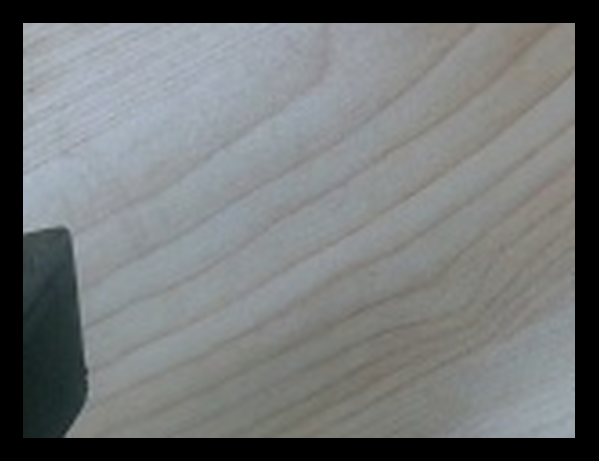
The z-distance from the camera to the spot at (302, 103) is 184mm.
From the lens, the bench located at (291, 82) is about 185mm away.
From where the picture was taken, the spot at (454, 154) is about 181mm away.
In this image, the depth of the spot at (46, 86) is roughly 186mm.
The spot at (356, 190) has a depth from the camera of 179mm.
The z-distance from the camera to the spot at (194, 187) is 180mm.
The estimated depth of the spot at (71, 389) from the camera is 102mm.
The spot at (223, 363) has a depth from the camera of 170mm.
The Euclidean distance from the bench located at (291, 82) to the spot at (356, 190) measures 30mm.
